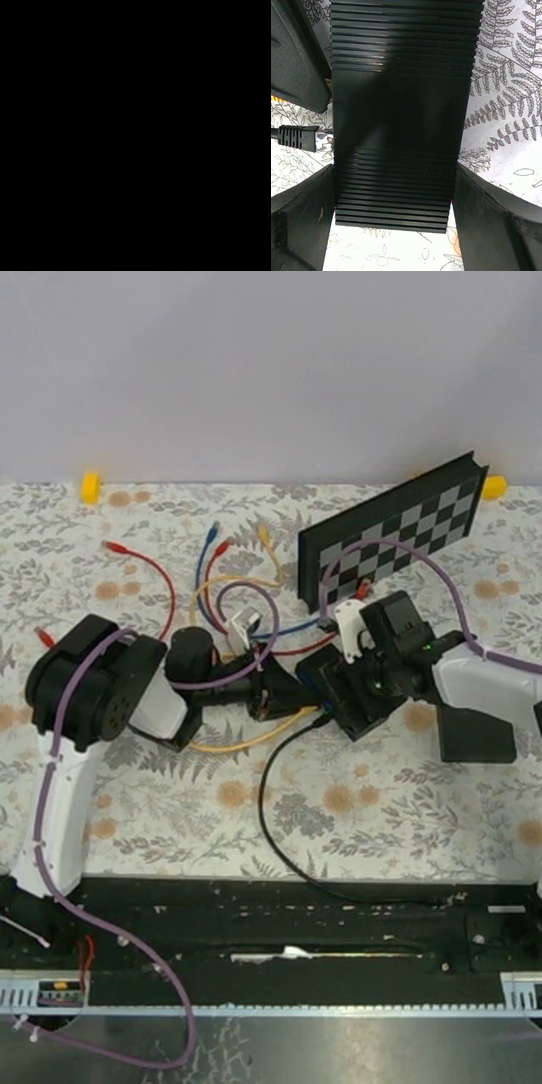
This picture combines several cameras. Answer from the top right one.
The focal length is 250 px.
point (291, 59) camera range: 11.1 centimeters.
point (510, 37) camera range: 13.8 centimeters.
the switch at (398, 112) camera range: 12.2 centimeters.
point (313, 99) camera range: 12.1 centimeters.
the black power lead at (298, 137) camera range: 13.6 centimeters.
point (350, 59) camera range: 11.5 centimeters.
